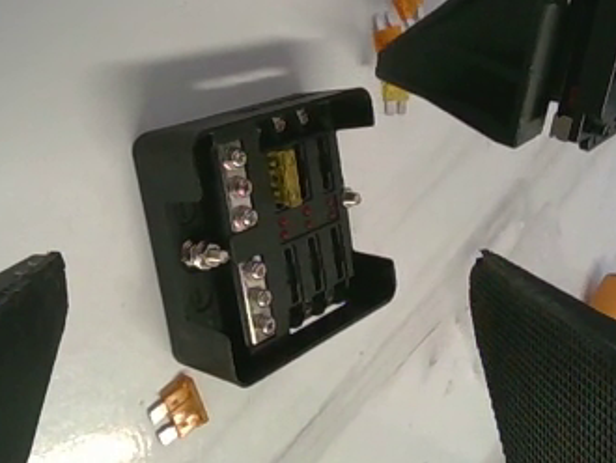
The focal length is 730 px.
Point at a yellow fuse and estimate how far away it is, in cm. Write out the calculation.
Location: (280, 161)
Edges: (281, 152), (290, 207)
Apparent size = sqrt((290 - 281)**2 + (207 - 152)**2) = 56 px
Real size ~ 1.9 cm
Distance = focal length * real size / apparent size = 730 * 1.9 / 56 = 24.8 cm
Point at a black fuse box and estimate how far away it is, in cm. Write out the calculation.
Location: (249, 200)
Edges: (248, 109), (298, 358)
Apparent size = sqrt((298 - 248)**2 + (358 - 109)**2) = 254 px
Real size ~ 8.9 cm
Distance = focal length * real size / apparent size = 730 * 8.9 / 254 = 25.6 cm
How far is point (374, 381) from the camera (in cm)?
33.4
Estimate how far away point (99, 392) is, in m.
0.236
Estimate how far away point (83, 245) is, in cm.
23.1
